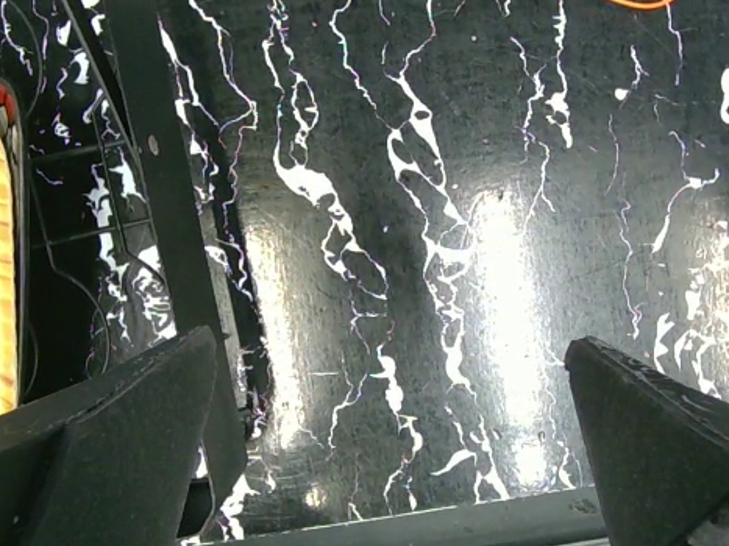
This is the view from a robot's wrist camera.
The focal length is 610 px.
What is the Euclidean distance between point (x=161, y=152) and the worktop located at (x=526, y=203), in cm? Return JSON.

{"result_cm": 16.7}

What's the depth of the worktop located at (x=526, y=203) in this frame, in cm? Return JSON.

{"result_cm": 29.4}

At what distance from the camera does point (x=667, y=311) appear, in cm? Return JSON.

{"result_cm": 29.8}

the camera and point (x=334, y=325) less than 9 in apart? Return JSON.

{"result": false}

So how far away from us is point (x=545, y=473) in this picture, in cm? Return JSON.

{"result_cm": 30.9}

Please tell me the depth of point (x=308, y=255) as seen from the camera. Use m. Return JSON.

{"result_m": 0.300}

